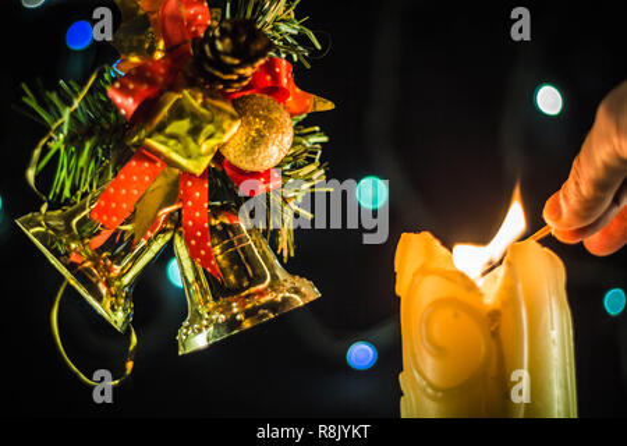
Q1. Depth of the pair of gold bells located at (x=204, y=293) from the viewer (meters)?
A1. 0.322 m or so.

Q2. Which is farther out, the golden bell ornament located at (x=94, y=261) or the lit candle?
A2. The golden bell ornament is deeper.

Q3. distance camera pixel (x=447, y=364)
Give it in meters.
A3. Estimated at 0.262 m.

Q4. Pixel (x=67, y=234) is less than 0.68 m from camera, true? Reply YES or NO.
A4. YES

Q5. Depth estimate for pixel (x=94, y=278), please. Give it in meters.
A5. It's about 0.302 m away.

